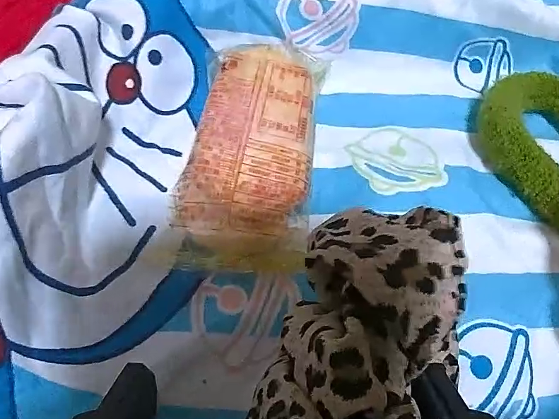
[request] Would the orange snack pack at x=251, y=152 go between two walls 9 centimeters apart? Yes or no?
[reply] yes
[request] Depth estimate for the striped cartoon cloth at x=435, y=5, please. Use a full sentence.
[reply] The distance between the lens and the striped cartoon cloth at x=435, y=5 is 16.7 centimeters.
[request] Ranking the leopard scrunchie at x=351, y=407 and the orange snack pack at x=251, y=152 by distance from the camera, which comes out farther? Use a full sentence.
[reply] For the leopard scrunchie at x=351, y=407 versus the orange snack pack at x=251, y=152, the deeper object is the orange snack pack.
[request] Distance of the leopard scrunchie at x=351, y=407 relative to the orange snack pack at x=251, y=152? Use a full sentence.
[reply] Measured in 3D, the distance from the orange snack pack at x=251, y=152 to the leopard scrunchie at x=351, y=407 is 8.5 centimeters.
